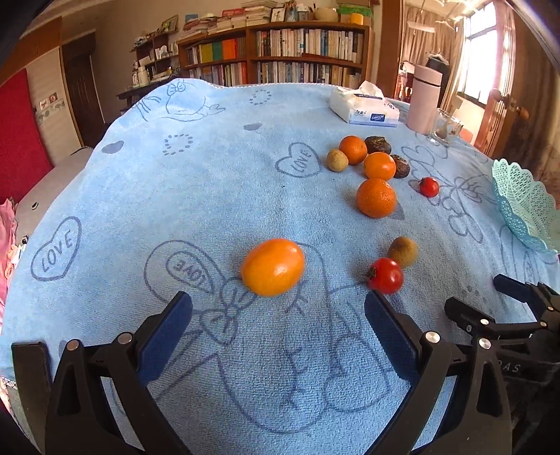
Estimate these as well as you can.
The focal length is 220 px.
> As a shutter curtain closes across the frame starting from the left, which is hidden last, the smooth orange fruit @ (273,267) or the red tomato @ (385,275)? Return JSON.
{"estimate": "the red tomato"}
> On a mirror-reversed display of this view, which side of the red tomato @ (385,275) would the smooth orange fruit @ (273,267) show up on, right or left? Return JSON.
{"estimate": "right"}
